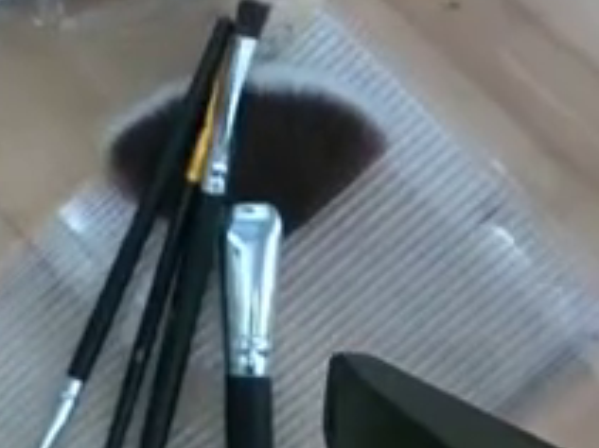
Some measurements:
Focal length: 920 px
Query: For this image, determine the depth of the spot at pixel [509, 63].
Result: about 26.6 cm
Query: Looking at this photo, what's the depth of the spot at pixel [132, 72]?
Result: about 26.5 cm
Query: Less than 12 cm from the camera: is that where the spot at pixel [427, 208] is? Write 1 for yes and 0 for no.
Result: 0
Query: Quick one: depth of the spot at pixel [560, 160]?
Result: about 26.3 cm
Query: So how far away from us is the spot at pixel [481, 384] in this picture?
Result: about 25.7 cm
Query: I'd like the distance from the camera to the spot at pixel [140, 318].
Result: about 25.5 cm
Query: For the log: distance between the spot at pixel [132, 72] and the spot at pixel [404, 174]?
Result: about 8.1 cm
